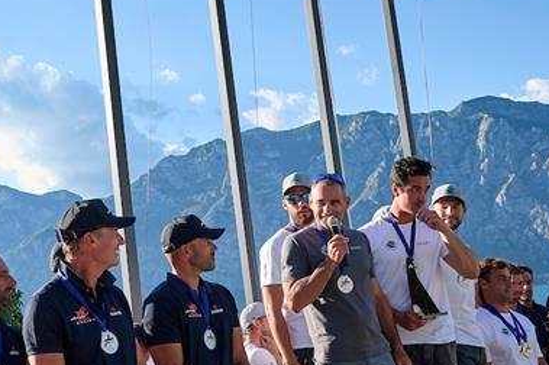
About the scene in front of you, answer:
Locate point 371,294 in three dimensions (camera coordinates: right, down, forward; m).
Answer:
(0.54, 0.64, 4.65)

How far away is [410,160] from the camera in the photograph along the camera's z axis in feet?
16.3

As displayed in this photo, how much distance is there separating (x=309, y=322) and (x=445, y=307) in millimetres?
980

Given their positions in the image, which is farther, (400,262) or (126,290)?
(126,290)

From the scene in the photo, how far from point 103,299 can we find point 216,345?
0.84m

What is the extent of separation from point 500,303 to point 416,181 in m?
1.55

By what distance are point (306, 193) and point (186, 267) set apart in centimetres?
157

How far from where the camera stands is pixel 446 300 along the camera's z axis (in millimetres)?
5141

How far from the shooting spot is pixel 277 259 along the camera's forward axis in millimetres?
4960

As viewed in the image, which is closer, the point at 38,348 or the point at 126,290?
the point at 38,348

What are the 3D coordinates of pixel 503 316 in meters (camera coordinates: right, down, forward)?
(1.63, 0.96, 5.95)

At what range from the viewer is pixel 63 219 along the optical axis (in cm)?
347

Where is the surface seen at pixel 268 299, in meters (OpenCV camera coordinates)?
(-0.04, 0.68, 4.75)

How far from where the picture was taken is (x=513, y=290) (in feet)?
20.4

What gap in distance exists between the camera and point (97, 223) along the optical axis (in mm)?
3549

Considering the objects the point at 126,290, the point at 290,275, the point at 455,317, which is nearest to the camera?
the point at 290,275

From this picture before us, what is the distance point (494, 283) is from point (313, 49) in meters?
3.53

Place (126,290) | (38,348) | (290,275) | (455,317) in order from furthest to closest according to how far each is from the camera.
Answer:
1. (126,290)
2. (455,317)
3. (290,275)
4. (38,348)

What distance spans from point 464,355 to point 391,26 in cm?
500

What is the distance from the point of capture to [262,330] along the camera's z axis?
16.7 ft

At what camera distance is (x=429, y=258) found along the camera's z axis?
5077 mm

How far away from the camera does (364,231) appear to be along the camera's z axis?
5.18m

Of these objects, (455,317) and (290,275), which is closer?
(290,275)
